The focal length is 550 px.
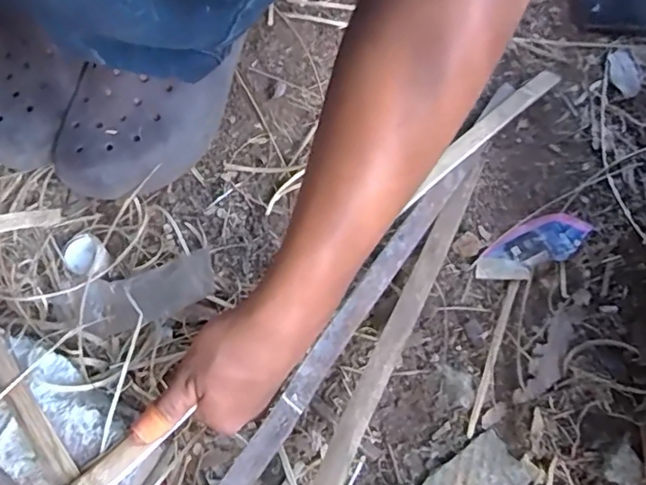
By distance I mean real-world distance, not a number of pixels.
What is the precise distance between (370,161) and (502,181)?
253 mm

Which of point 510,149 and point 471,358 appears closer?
point 471,358

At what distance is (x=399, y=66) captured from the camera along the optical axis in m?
0.26

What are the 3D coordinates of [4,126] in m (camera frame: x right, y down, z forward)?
(-0.270, -0.098, 0.456)

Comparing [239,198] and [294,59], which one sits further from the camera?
[294,59]

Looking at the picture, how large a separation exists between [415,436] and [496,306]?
0.403ft

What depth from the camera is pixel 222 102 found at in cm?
51.5

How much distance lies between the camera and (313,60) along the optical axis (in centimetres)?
54.2

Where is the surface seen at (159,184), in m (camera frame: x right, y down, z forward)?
(-0.146, -0.052, 0.484)

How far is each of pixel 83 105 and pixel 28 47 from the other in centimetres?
6.6

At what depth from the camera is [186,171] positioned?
1.621ft

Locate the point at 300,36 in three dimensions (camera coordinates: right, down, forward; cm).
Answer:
(-2.3, -20.2, 55.0)

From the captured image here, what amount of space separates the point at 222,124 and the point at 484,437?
0.35 m

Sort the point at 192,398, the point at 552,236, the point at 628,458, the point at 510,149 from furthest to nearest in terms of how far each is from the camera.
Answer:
1. the point at 510,149
2. the point at 552,236
3. the point at 628,458
4. the point at 192,398

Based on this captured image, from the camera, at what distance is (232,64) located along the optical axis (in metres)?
0.53

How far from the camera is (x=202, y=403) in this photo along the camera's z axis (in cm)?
33.2

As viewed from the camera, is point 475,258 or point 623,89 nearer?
point 475,258

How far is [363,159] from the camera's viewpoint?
0.900 feet

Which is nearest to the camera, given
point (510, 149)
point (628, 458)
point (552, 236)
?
point (628, 458)

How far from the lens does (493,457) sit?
39.5cm

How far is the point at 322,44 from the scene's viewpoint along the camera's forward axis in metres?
0.55

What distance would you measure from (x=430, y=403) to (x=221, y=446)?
161mm

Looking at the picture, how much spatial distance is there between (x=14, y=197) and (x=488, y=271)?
417 millimetres
